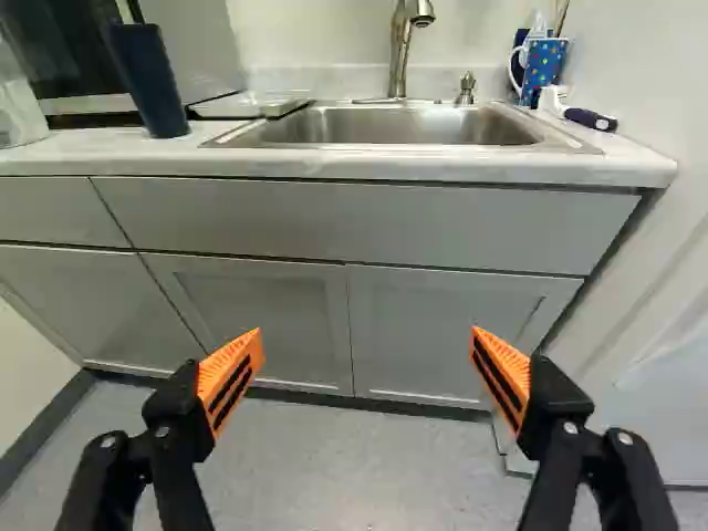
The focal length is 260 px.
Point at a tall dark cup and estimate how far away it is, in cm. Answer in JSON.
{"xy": [147, 81], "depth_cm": 40.2}
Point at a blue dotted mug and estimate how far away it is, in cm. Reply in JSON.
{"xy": [542, 65], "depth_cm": 58.3}
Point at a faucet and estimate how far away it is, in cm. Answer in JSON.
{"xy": [402, 51], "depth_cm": 61.2}
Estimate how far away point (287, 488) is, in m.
0.661
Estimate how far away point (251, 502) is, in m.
0.638
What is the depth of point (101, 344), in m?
0.726
